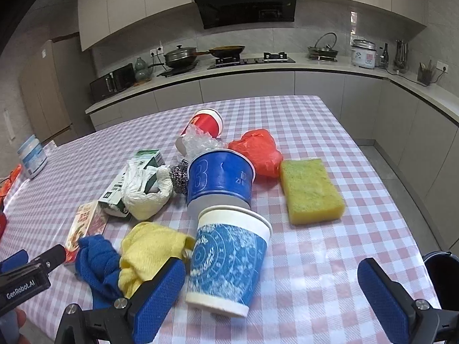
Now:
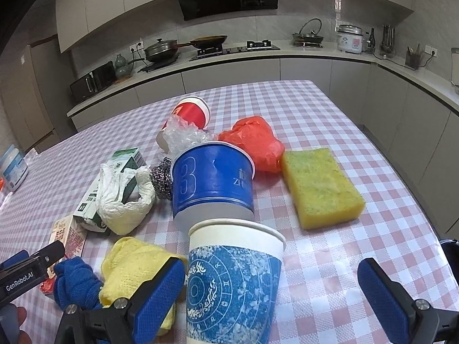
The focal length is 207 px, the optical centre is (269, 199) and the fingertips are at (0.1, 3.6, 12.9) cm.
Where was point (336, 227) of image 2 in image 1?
[320, 224]
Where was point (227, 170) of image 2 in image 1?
[232, 171]
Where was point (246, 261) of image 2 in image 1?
[238, 236]
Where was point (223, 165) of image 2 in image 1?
[228, 167]
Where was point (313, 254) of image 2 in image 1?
[297, 244]
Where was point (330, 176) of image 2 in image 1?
[318, 182]
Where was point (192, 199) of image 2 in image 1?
[203, 191]
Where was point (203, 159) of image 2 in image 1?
[213, 162]
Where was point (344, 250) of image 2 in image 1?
[324, 243]
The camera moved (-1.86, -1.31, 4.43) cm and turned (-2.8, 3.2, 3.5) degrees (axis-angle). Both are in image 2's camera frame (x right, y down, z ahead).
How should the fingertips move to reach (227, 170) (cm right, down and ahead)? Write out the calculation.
In image 1: (232, 171)
Lens distortion: small
With the camera's turn undone = (232, 171) rotated by (2.8, -3.2, -3.5) degrees = (218, 163)
Parallax in x = 218 - 227 = -9 px, too small to triangulate
Depth ~ 15.6 cm
Right of the camera = (x - centre x) * depth / focal length = (227 - 269) * 15.6 / 207 = -3.2 cm
Down from the camera = (y - centre y) * depth / focal length = (170 - 199) * 15.6 / 207 = -2.2 cm
Offset = (right, down, depth) - fingertips = (-3.2, -2.2, 15.6) - (0.1, 3.6, 12.9) = (-3.3, -5.8, 2.7) cm
If I closed now, would that point be between the fingertips? no
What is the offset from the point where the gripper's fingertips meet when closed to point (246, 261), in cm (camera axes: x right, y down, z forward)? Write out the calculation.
In image 1: (238, 236)
Lens distortion: small
With the camera's turn undone = (238, 236) rotated by (2.8, -3.2, -3.5) degrees = (228, 228)
Parallax in y = 228 - 261 = -33 px
Pixels from centre = 228 - 199 = 29 px
Depth = (focal length * move down - pixels from centre * move ahead) / parallax = (207 * (-1.31) - 29 * 4.43) / (-33) = (-271.17 - 128.47) / (-33) = -399.64 / (-33) = 12.1 cm
Right of the camera = (x - centre x) * depth / focal length = (246 - 269) * 12.1 / 207 = -1.3 cm
Down from the camera = (y - centre y) * depth / focal length = (261 - 199) * 12.1 / 207 = 3.6 cm
Offset = (right, down, depth) - fingertips = (-1.3, 3.6, 12.1) - (0.1, 3.6, 12.9) = (-1.4, 0.0, -0.8) cm
If I closed now, would that point be between the fingertips? yes
